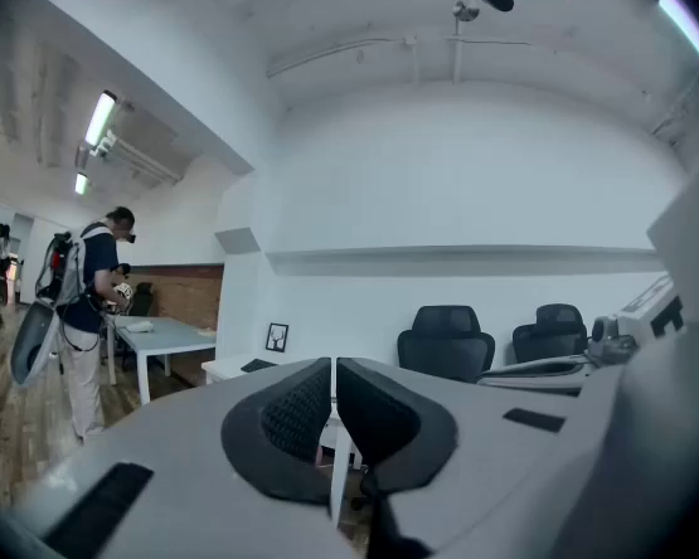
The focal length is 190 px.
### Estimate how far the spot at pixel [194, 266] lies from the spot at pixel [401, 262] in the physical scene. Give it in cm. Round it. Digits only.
219

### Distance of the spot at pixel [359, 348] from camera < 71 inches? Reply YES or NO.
YES

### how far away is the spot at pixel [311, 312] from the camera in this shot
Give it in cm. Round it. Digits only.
134

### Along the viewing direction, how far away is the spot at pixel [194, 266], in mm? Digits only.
1780

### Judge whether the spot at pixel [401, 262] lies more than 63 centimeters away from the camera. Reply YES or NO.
YES

